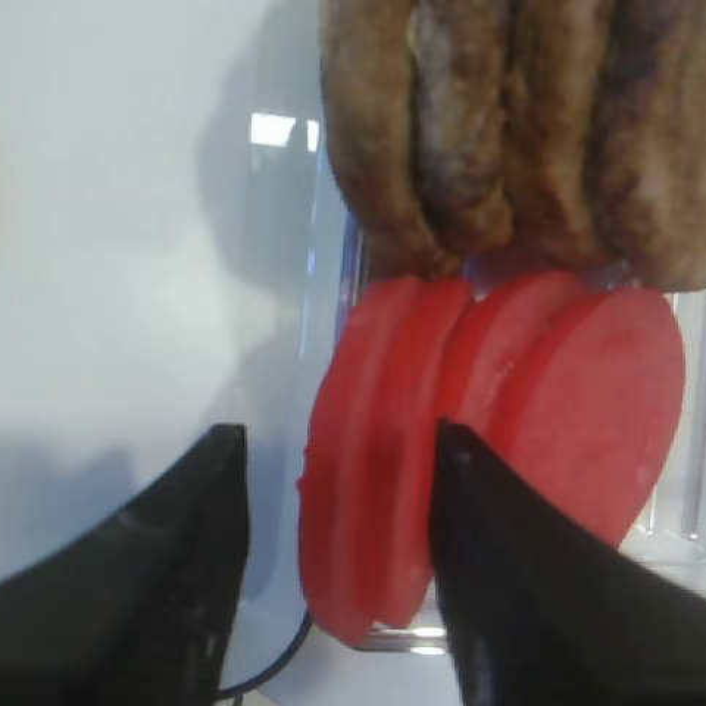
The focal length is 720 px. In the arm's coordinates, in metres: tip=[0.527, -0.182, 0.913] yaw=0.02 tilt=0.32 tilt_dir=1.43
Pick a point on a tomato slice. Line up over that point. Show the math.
Tomato slice: pixel (369, 458)
Where the gripper would land: (338, 465)
Offset right in the picture ≈ 0.006 m
Offset up in the picture ≈ 0.001 m
Picture right, in the arm's axes = (cos(yaw), sin(yaw)) = (cos(0.02), sin(0.02)) = (1.000, 0.020)
Picture up, in the arm's axes = (-sin(yaw), cos(yaw)) = (-0.020, 1.000)
Move = offset right * picture right + offset up * picture up = 0.006 * (1.000, 0.020) + 0.001 * (-0.020, 1.000) = (0.006, 0.001) m
Target = tip + move = (0.527, -0.182) + (0.006, 0.001) = (0.533, -0.181) m
Distance to move = sqrt(0.006^2 + 0.001^2) = 0.006 m
Already lined up (within 0.02 m)? 0.006 < 0.02, so yes
